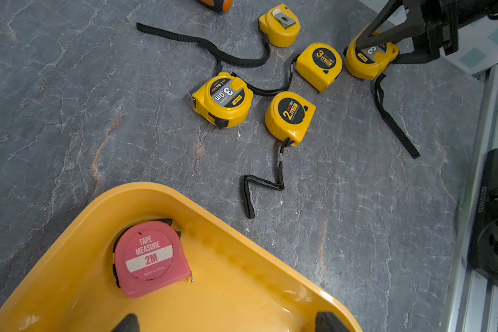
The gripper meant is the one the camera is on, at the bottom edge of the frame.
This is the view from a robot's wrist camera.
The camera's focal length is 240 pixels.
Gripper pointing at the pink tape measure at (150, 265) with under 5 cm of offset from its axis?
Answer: no
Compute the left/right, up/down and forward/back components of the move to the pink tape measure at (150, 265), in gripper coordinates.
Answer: 6.5 cm to the left, 5.6 cm down, 9.5 cm forward
